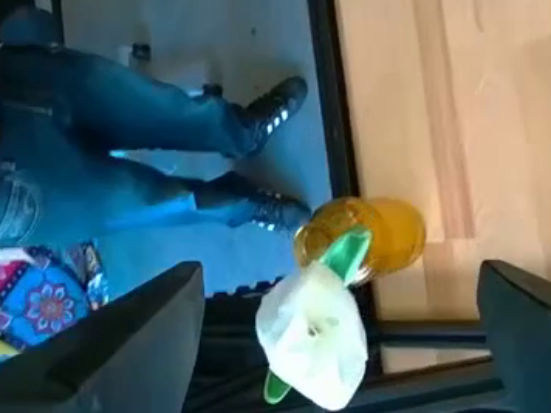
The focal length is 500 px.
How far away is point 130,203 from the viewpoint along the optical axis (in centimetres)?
102.8

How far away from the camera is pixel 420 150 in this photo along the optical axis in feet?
1.373

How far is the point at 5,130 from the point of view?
0.809 meters

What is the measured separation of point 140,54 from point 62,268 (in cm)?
82.4

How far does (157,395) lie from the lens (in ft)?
0.259

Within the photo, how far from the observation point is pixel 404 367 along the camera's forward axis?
420 millimetres

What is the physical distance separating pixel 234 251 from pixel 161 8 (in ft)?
3.096

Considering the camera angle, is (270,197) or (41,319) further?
(41,319)

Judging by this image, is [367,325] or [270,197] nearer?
[367,325]

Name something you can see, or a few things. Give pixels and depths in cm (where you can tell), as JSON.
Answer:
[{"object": "small amber glass vase", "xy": [366, 235]}, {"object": "white bloom", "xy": [313, 337], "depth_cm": 14.8}]

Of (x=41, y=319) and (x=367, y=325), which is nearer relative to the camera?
(x=367, y=325)

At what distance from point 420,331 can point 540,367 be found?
342 mm

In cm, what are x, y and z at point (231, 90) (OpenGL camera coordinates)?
(-14.3, 38.3, -165.2)

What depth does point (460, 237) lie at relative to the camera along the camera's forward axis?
0.400 meters

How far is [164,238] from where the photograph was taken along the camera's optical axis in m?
1.800

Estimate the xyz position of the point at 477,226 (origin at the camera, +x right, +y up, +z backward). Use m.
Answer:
(0.161, -0.016, -0.392)

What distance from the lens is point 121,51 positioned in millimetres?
1892

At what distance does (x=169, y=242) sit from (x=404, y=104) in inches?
57.54
